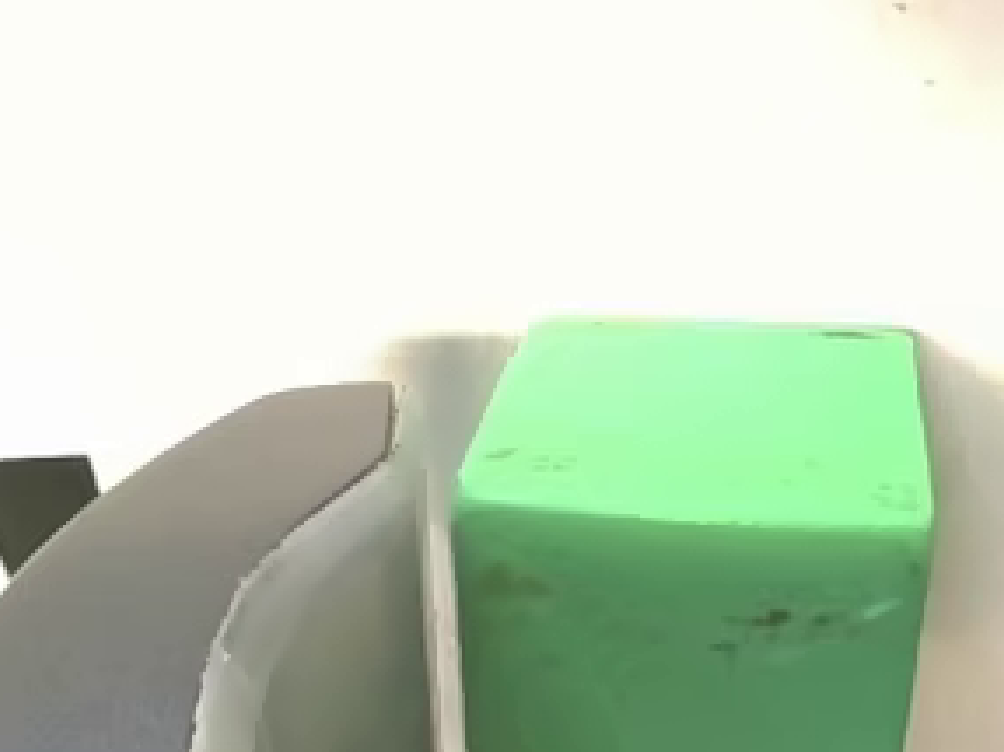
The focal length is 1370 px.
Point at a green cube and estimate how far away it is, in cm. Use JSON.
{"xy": [690, 505], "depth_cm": 10.3}
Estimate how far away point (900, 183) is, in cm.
12.0
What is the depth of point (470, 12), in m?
0.124
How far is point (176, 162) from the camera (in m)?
0.140
